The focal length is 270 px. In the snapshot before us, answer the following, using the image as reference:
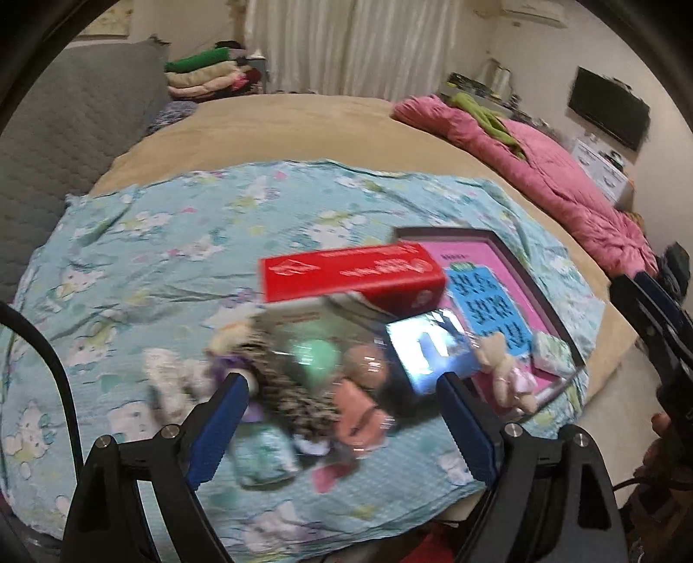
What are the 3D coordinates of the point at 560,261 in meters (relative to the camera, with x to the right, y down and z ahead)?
(0.507, -0.096, 0.464)

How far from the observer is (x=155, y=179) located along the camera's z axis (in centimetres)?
47.7

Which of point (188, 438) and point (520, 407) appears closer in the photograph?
point (188, 438)

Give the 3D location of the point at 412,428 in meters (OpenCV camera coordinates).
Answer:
(0.068, 0.125, 0.237)

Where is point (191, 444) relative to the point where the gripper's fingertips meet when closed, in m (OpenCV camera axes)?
(-0.047, 0.009, -0.067)

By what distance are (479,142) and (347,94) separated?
2.167m

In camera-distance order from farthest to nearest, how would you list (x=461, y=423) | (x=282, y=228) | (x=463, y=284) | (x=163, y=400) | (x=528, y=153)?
1. (x=528, y=153)
2. (x=282, y=228)
3. (x=463, y=284)
4. (x=163, y=400)
5. (x=461, y=423)

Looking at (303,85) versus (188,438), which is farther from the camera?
(303,85)

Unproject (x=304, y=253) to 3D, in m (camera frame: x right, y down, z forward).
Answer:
(-0.038, -0.048, 0.255)

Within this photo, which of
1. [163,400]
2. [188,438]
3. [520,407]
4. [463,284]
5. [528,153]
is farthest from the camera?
[528,153]

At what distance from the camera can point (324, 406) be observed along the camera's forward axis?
0.198 meters

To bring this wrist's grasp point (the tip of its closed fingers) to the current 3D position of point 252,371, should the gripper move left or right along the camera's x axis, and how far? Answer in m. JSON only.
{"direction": "left", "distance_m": 0.062}

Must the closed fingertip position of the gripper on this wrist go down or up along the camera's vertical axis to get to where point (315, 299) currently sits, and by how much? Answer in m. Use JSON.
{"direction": "up", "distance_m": 0.037}

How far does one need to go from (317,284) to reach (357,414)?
0.112 meters

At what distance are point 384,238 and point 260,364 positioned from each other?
1.041 ft

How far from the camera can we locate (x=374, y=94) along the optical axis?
7.424 feet

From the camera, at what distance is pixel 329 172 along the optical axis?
0.545 meters

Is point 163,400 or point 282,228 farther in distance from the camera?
point 282,228

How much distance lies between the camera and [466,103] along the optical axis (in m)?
0.819

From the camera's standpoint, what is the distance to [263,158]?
22.15 inches

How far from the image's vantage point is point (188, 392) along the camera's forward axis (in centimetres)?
19.4

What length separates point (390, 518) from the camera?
0.612 feet

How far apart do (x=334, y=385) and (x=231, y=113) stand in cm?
124.5

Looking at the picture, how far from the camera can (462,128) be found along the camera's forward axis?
82.7 cm

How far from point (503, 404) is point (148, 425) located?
36.4 centimetres

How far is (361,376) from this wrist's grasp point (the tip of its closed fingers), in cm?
9.7

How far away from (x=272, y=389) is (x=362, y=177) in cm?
50.4
